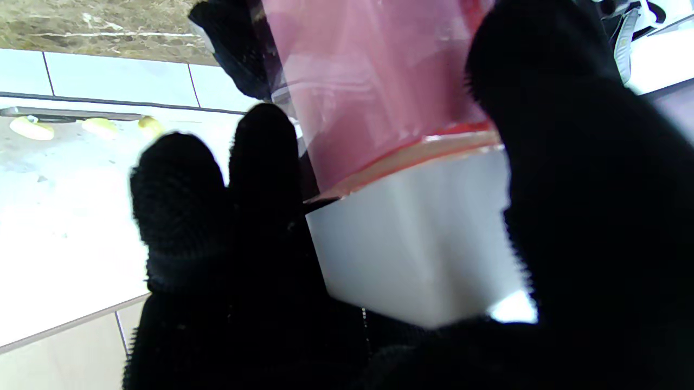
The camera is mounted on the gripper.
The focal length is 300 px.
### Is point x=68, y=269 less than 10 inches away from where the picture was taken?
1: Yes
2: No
2

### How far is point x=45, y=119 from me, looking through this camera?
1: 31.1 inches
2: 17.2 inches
2

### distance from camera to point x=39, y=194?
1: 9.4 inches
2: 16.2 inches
2

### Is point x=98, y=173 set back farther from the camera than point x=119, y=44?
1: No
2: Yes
2

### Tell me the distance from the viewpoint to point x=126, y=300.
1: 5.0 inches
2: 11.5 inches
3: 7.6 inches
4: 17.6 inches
4

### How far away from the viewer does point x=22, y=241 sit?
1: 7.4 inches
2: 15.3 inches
2

